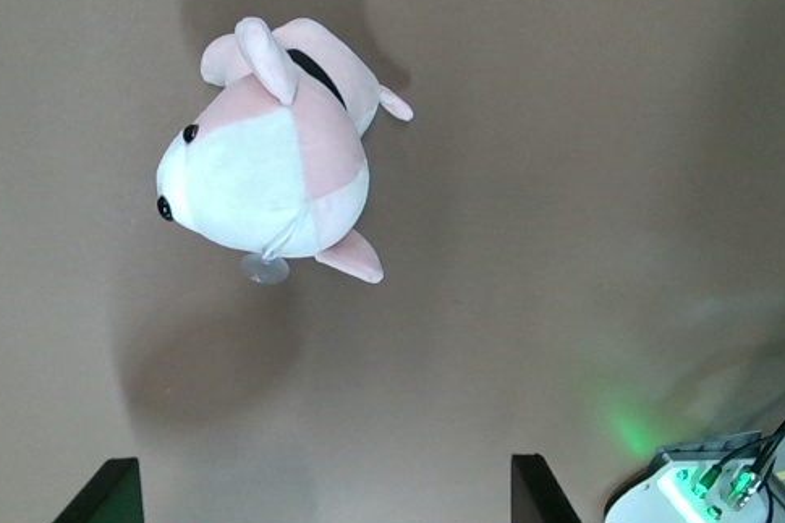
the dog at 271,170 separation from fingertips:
7.1 inches
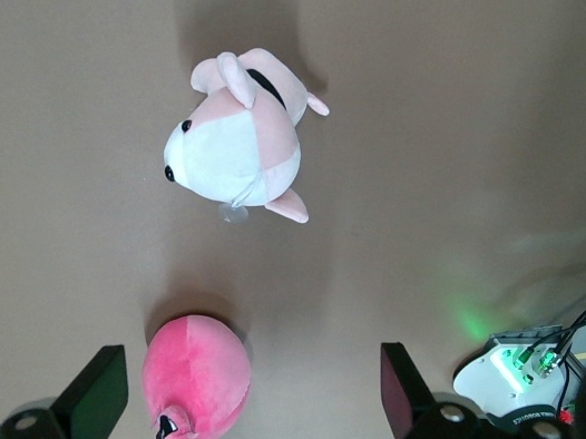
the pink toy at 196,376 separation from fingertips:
16.9 inches
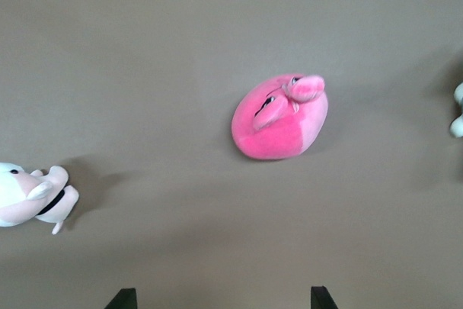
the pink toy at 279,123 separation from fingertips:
14.9 inches
